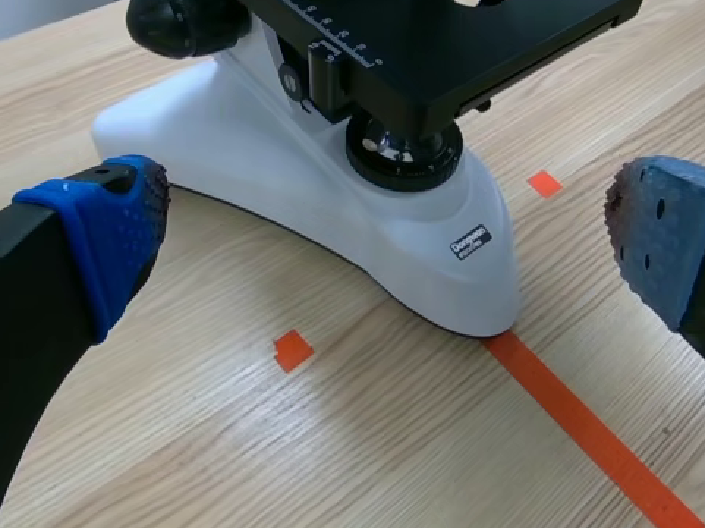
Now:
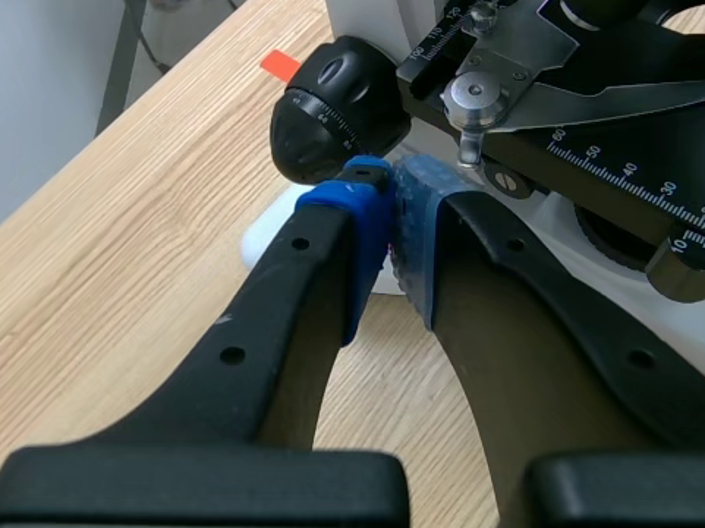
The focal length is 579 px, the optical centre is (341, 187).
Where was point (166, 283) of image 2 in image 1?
[26, 148]
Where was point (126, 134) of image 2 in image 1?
[47, 38]
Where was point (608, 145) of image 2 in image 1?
out of view
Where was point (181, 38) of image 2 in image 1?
hidden
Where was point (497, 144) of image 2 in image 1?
out of view
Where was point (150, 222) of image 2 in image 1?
[35, 103]
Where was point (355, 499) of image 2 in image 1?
on the gripper
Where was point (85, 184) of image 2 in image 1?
out of view
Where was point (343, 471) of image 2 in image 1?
on the gripper
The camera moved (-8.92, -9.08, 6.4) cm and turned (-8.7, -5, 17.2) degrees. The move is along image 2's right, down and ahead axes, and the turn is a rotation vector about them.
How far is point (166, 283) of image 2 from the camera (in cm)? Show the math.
Same point in image 1: (26, 148)
Lens distortion: small
Without the rotation = (26, 148) rotated by (8.7, 5, -17.2) degrees = (75, 148)
Disparity in y = 148 - 283 = -135 px
Pixels from centre = 148 - 187 = -39 px
Depth = (focal length * move down - pixels from centre * move ahead) / disparity = (579 * (-9.08) - (-39) * 6.4) / (-135) = (-5257.32 - (-249.6)) / (-135) = -5007.72 / (-135) = 37.1 cm
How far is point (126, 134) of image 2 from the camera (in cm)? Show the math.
Same point in image 1: (47, 38)
Lens distortion: small
Without the rotation = (47, 38) rotated by (8.7, 5, -17.2) degrees = (54, 38)
Disparity in y = 38 - 134 = -96 px
Pixels from centre = 38 - 187 = -149 px
Depth = (focal length * move down - pixels from centre * move ahead) / disparity = (579 * (-9.08) - (-149) * 6.4) / (-96) = (-5257.32 - (-953.6)) / (-96) = -4303.72 / (-96) = 44.8 cm
